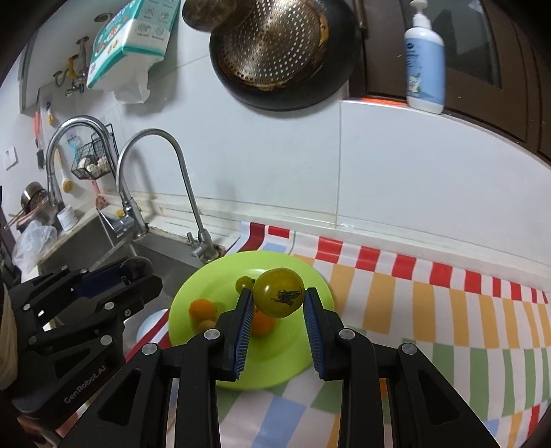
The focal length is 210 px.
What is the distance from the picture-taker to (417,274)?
11.52 inches

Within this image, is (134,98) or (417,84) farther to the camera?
(134,98)

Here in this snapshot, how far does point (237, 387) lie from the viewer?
175mm

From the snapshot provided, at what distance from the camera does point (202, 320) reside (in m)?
0.240

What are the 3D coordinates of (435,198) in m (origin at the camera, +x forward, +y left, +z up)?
(0.251, -0.236, 0.058)

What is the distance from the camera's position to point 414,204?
10.78 inches

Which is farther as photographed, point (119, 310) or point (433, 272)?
point (433, 272)

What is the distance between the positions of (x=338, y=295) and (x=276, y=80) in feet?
0.996

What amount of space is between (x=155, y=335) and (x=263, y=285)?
24.0 centimetres

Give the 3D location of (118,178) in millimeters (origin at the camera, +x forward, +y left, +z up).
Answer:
(187, 185, 68)

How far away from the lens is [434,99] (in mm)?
181

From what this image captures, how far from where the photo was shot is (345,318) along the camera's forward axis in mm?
254

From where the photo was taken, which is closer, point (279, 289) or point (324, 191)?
point (279, 289)

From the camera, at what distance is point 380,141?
24.7 centimetres

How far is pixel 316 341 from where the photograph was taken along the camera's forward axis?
0.080 m

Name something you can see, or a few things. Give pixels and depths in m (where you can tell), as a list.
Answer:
- tan fruit (207, 325)
- yellow-green fruit (279, 293): 0.109 m
- small green fruit (243, 283)
- orange fruit (202, 308): 0.245 m
- checked cloth (430, 310): 0.237 m

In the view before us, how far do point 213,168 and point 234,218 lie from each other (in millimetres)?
111

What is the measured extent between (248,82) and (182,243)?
0.360 m
